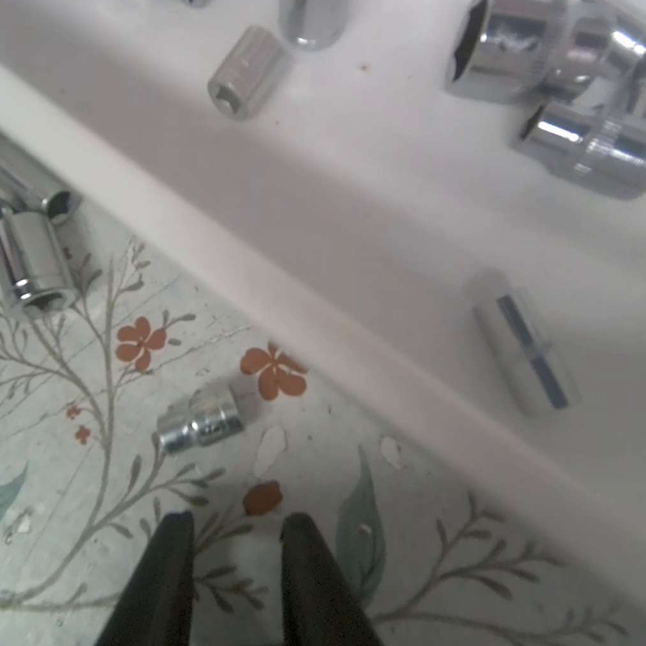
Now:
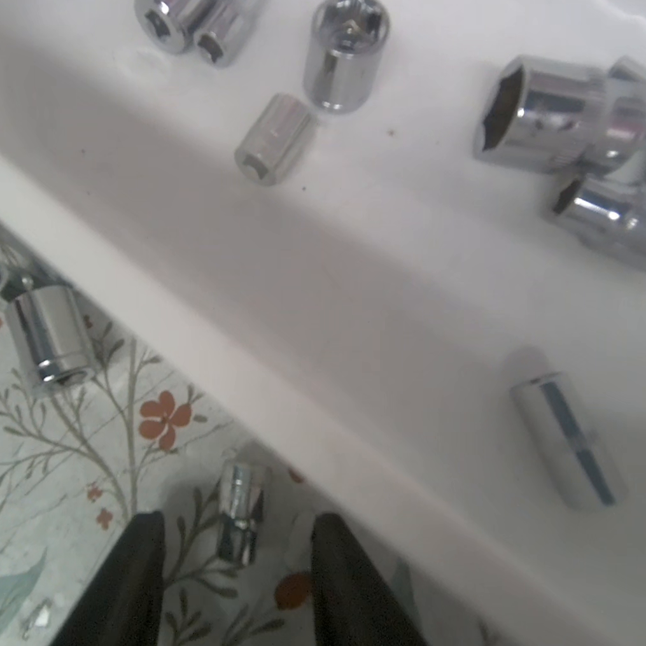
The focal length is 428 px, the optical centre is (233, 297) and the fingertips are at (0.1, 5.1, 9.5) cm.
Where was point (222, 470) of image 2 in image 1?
[194, 390]
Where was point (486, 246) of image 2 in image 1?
[454, 176]
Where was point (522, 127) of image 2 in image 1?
[486, 52]
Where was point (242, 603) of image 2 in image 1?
[212, 510]
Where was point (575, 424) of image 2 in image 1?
[529, 334]
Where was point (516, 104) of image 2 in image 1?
[480, 28]
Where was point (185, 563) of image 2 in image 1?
[159, 475]
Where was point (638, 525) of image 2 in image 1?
[591, 429]
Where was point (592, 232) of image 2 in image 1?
[555, 156]
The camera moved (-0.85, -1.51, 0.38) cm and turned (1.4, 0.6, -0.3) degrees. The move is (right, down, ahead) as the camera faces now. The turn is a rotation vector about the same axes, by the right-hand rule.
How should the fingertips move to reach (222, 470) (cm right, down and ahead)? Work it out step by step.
Match in image 1: (194, 390)
Lens distortion: small
With the camera's turn undone = (194, 390) rotated by (-1.4, -0.6, 0.3) degrees = (189, 401)
Disparity in y = 401 - 470 = -69 px
Pixels from centre = 401 - 297 = 104 px
Depth = (focal length * move down - pixels from centre * move ahead) / disparity = (428 * (-1.51) - 104 * 0.38) / (-69) = (-646.28 - 39.52) / (-69) = -685.8 / (-69) = 9.9 cm
Right of the camera ≈ -0.3 cm
Down from the camera ≈ 3.8 cm
From the fingertips = (right, down, depth) - fingertips = (-0.3, 3.8, 9.9) - (0.1, 5.1, 9.5) = (-0.4, -1.3, 0.4) cm
Between the fingers? maybe
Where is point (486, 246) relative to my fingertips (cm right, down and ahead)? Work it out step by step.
Match in image 1: (454, 176)
Lens distortion: small, but non-square pixels can throw off triangulation
Estimated depth ≈ 11.5 cm
Right of the camera = (x - centre x) * depth / focal length = (486 - 233) * 11.5 / 428 = 6.8 cm
Down from the camera = (y - centre y) * depth / focal length = (246 - 297) * 11.5 / 428 = -1.4 cm
From the fingertips = (right, down, depth) - fingertips = (6.8, -1.4, 11.5) - (0.1, 5.1, 9.5) = (6.7, -6.5, 2.0) cm
Between the fingers? no
